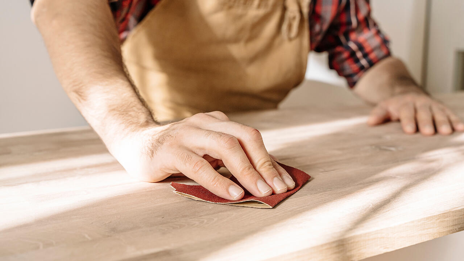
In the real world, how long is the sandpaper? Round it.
Maybe 5 in.
